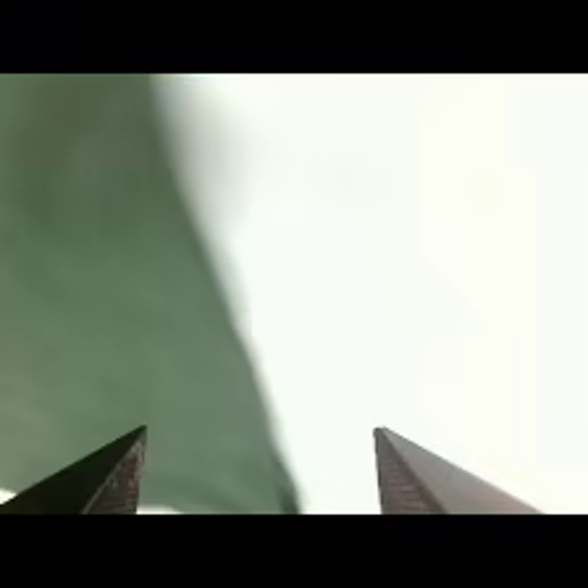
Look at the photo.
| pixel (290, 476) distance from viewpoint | 0.263 metres |
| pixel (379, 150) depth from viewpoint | 0.172 metres |
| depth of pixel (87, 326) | 0.238 metres |
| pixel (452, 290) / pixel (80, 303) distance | 0.137 metres |
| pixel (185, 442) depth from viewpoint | 0.261 metres |
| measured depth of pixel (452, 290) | 0.187 metres |
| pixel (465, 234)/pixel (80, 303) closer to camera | Pixel (465, 234) |
